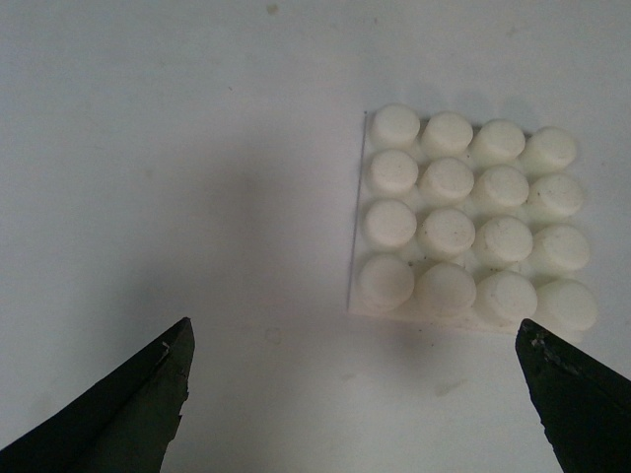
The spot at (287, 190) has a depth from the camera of 0.231 m.
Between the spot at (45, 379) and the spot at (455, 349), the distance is 0.201 m.
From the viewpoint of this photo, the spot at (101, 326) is 0.195 m away.
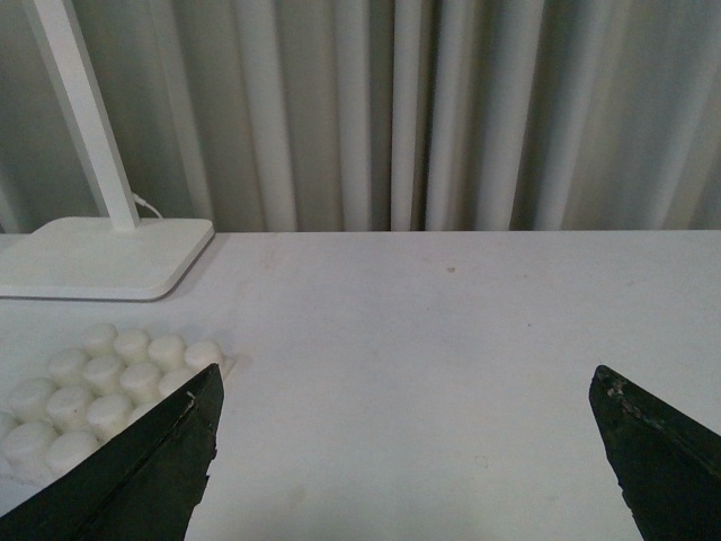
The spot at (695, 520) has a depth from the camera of 0.071 m.
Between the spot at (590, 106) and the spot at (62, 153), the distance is 0.633 m.
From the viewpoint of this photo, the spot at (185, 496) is 0.085 m away.
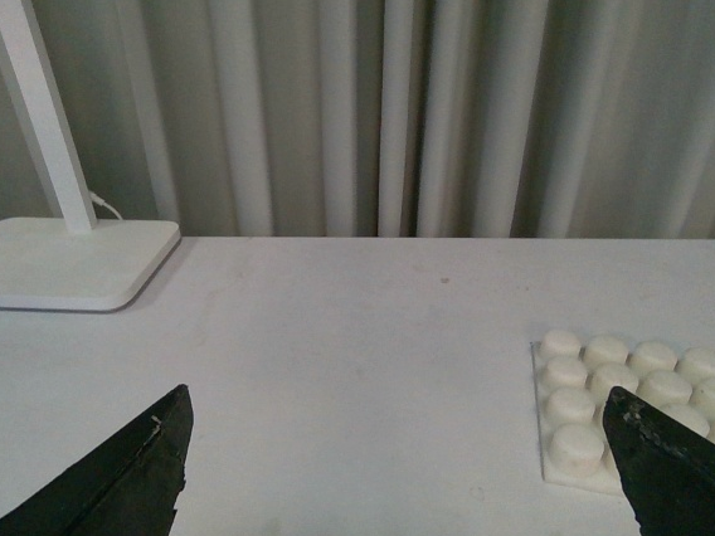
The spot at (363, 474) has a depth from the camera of 0.284 m.
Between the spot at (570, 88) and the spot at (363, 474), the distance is 0.421 m.
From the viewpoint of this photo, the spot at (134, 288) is 0.441 m away.
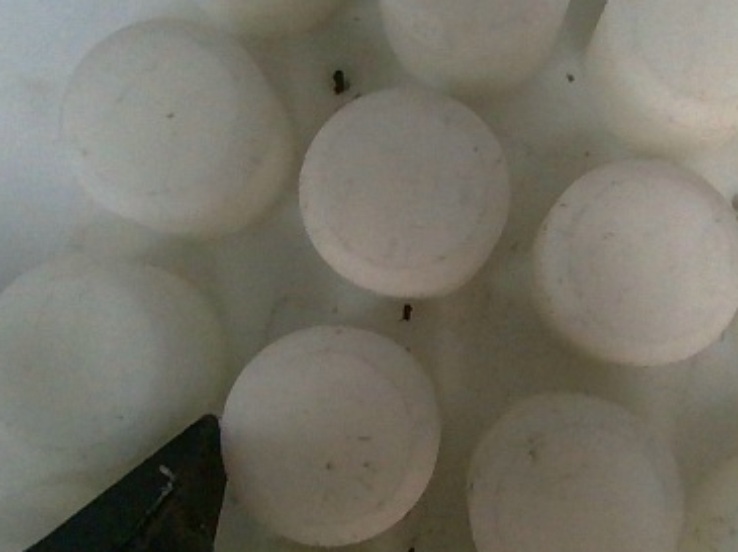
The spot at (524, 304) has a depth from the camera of 0.109 m.
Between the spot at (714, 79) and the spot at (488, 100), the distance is 0.031 m.
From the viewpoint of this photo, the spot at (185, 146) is 0.099 m away.
